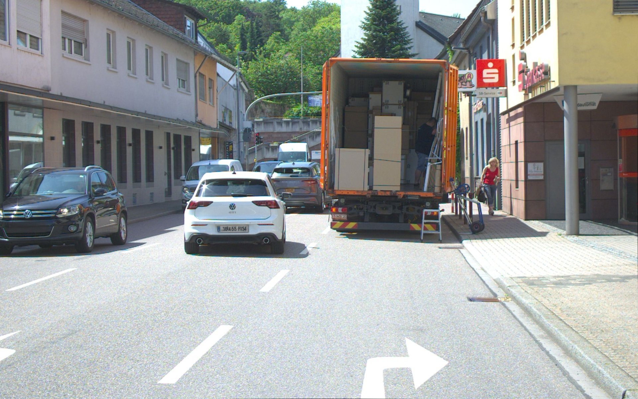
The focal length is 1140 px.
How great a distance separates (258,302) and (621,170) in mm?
18213

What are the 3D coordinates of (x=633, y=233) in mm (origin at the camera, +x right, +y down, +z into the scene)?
(6545, 777, 23502)

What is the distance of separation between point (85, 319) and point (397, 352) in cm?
351

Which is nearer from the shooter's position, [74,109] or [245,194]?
[245,194]

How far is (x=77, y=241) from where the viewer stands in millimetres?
21028

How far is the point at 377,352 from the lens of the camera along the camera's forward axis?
9940 mm

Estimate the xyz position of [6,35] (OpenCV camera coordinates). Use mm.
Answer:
(-7824, -4010, 28720)

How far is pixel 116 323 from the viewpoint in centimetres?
1128

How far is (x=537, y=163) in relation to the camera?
96.1ft

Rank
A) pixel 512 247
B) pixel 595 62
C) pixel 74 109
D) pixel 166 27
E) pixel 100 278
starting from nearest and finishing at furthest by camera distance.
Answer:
1. pixel 100 278
2. pixel 512 247
3. pixel 595 62
4. pixel 74 109
5. pixel 166 27

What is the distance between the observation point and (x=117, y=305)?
12717 mm

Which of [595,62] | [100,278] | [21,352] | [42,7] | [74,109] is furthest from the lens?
[74,109]

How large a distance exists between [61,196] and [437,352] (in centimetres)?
1317

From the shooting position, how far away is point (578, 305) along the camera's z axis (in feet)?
40.4

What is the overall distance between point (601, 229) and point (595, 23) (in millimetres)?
4433

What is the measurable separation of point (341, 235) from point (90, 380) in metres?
17.2

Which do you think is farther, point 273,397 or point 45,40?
point 45,40

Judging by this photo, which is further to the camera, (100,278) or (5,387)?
(100,278)

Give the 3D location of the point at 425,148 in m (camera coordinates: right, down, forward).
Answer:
(2.79, -1.21, 29.27)

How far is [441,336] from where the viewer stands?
35.2ft

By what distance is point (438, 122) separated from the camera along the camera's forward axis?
29.4 metres

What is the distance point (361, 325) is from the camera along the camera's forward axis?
37.4 ft

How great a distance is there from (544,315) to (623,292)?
200 centimetres
